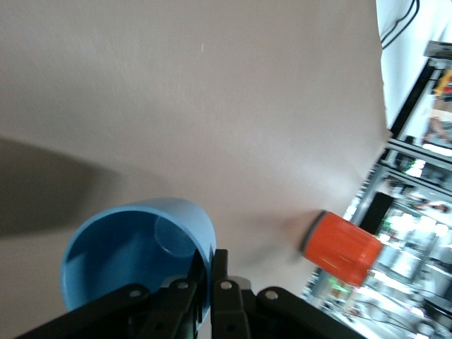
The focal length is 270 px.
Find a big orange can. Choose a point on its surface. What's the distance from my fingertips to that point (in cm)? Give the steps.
Where the fingertips would meet: at (211, 276), depth ≈ 16.4 cm
Big orange can: at (344, 250), depth ≈ 83.4 cm
Ahead = object depth - fingertip depth = 83.4 - 16.4 = 67.0 cm
Right of the fingertips ≈ 36.6 cm
Down from the fingertips ≈ 17.6 cm
Straight-line distance = √(ahead² + right² + down²) = √(67.0² + 36.6² + 17.6²) = 78.3 cm
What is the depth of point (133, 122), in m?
0.241
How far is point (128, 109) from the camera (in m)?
0.232
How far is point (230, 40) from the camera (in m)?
0.286
